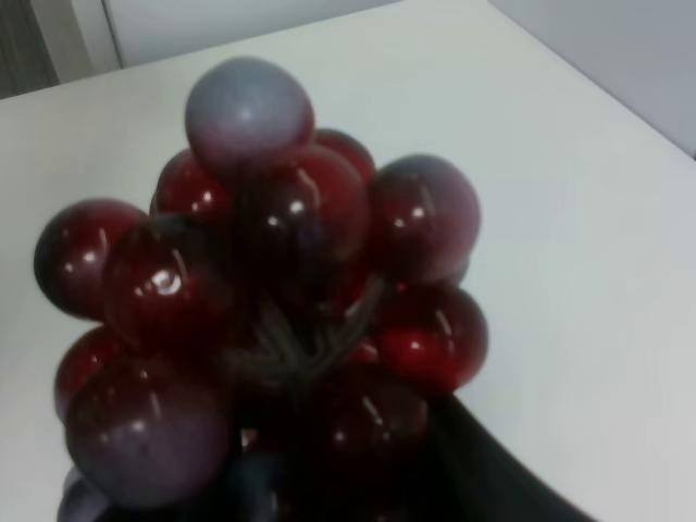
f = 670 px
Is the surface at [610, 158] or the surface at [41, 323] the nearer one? The surface at [41, 323].
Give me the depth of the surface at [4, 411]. 381 mm.
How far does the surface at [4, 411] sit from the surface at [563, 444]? 314 mm.
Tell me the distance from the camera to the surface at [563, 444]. 373 mm.
